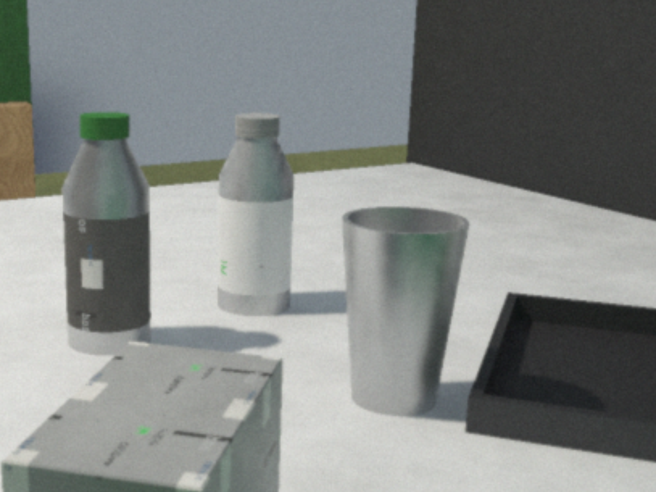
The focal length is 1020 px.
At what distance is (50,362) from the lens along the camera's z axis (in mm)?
598

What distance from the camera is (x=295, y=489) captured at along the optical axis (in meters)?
0.460

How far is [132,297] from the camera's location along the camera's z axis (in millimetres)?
612

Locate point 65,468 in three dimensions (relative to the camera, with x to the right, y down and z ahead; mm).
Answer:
(-83, 70, 311)

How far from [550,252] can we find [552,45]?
31.4 centimetres

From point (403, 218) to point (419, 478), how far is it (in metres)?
0.156

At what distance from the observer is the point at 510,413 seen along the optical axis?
522mm

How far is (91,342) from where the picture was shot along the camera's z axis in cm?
61.1

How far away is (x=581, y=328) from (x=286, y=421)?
253 mm

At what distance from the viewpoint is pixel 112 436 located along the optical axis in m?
0.336

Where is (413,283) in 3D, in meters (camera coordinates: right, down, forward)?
(0.043, 0.019, 0.521)

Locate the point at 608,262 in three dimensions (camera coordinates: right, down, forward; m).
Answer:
(0.231, 0.014, 0.882)

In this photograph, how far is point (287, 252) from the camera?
70.4cm

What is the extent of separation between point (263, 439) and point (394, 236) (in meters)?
0.157

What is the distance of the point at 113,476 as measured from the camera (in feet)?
1.013

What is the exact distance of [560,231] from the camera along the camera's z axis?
3.236 ft
